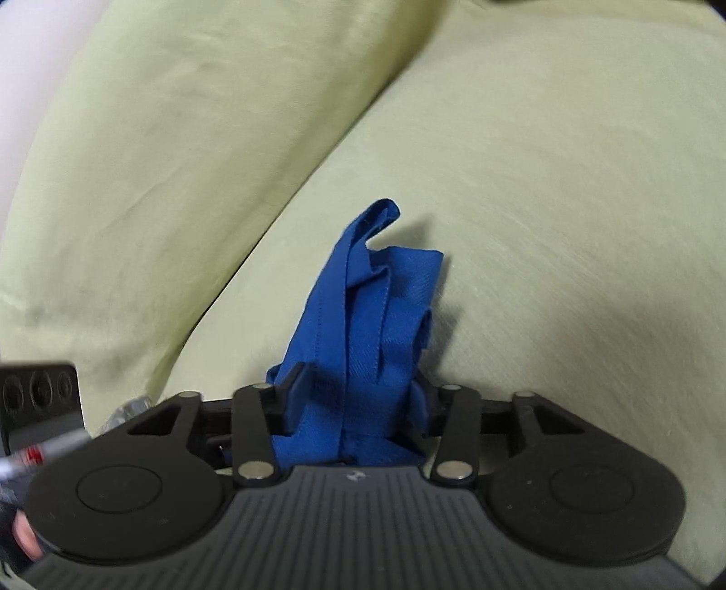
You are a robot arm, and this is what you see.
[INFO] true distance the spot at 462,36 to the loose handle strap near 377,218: 0.289 meters
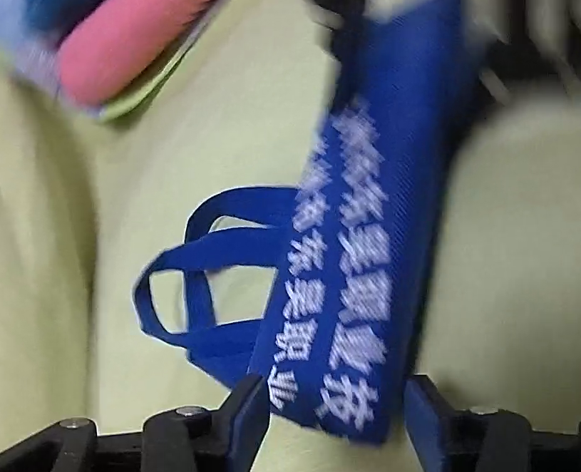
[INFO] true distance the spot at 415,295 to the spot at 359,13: 0.108 meters
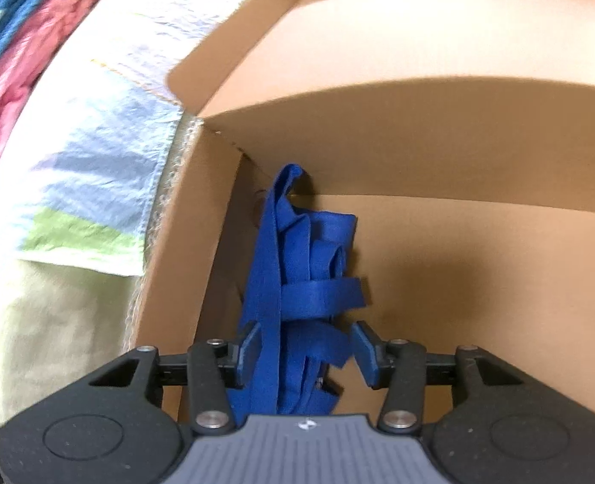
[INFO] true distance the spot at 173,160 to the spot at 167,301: 0.207 meters
